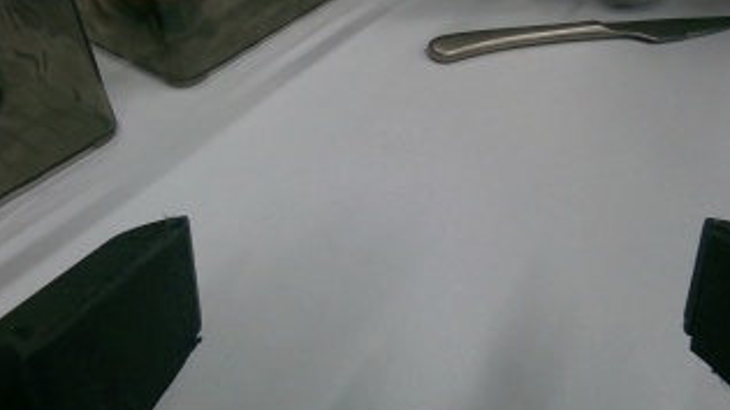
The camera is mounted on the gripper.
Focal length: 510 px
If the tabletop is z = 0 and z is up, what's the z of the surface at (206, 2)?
3 cm
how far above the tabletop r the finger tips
5 cm
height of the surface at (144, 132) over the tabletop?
0 cm
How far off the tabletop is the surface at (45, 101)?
3 cm
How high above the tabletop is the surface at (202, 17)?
3 cm
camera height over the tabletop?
14 cm
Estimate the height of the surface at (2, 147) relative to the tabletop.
2 cm
